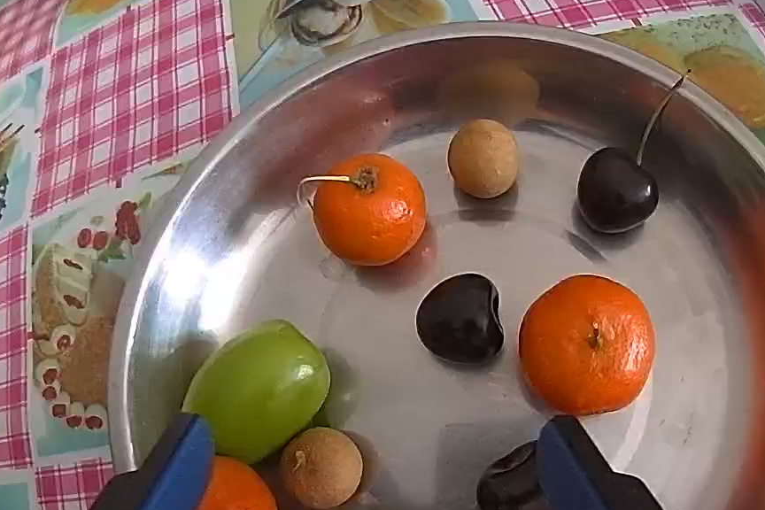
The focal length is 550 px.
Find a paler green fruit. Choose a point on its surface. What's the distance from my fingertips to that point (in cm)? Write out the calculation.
Where the fingertips would meet: pixel (374, 423), depth ≈ 12.9 cm
Paler green fruit: pixel (259, 390), depth ≈ 15.3 cm
Forward = object depth - fingertip depth = 15.3 - 12.9 = 2.4 cm
Right of the fingertips ≈ -3.3 cm
Down from the fingertips ≈ -0.3 cm
Straight-line distance = √(forward² + right² + down²) = √(2.4² + (-3.3)² + (-0.3)²) = 4.1 cm
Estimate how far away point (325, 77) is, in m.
0.18
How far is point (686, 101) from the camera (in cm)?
15.2
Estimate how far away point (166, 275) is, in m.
0.18
